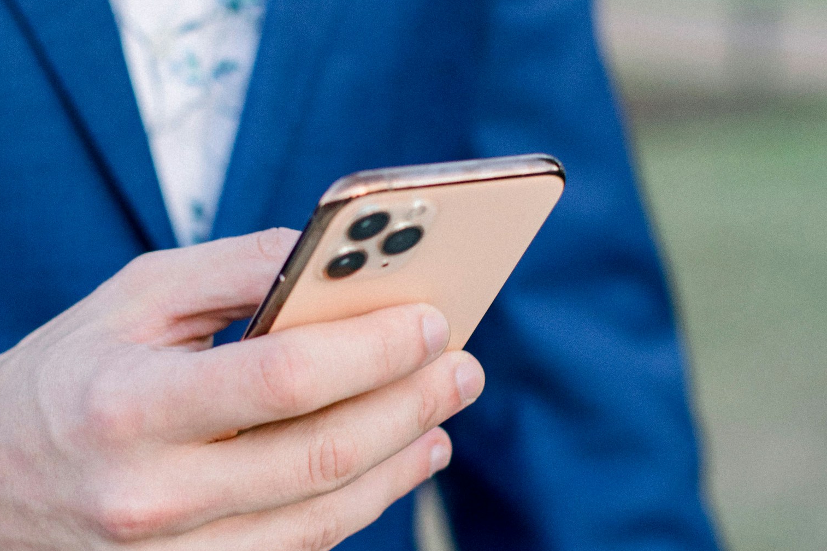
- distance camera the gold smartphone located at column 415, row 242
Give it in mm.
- 606 mm.
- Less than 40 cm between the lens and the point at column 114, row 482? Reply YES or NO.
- NO.
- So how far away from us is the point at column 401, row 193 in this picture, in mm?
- 585 mm.
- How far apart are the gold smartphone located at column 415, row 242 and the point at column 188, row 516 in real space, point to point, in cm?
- 9.6 cm.
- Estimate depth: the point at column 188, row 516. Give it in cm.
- 61.0 cm.
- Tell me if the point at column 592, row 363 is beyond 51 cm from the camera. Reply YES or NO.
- YES.
